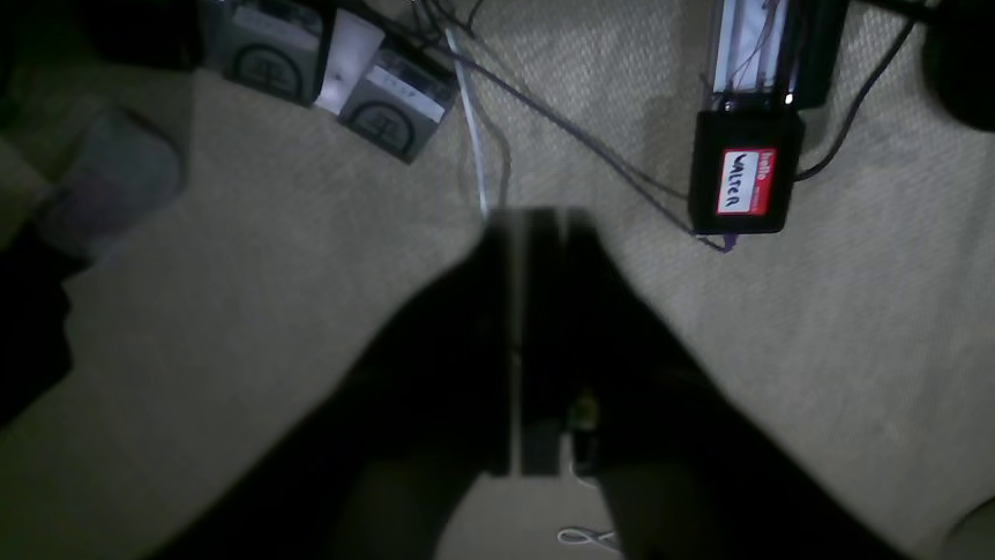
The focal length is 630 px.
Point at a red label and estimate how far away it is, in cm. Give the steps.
Position in the image: (746, 181)
Opposite edges: (741, 215), (751, 149)
Apparent size = sqrt((751 - 741)^2 + (215 - 149)^2) = 67 px
Real size ≈ 6.9 cm
Depth = focal length * real size / apparent size = 630 * 6.9 / 67 = 64.9 cm
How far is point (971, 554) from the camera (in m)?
0.945
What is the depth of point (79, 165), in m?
0.698
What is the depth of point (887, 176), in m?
0.711
